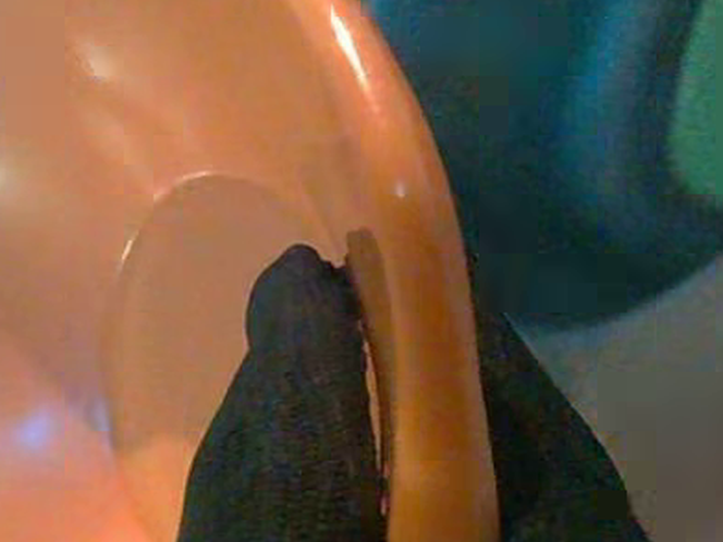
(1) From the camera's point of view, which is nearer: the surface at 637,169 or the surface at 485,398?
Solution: the surface at 485,398
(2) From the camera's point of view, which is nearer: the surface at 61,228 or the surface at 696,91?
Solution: the surface at 61,228
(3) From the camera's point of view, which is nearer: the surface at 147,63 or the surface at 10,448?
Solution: the surface at 147,63
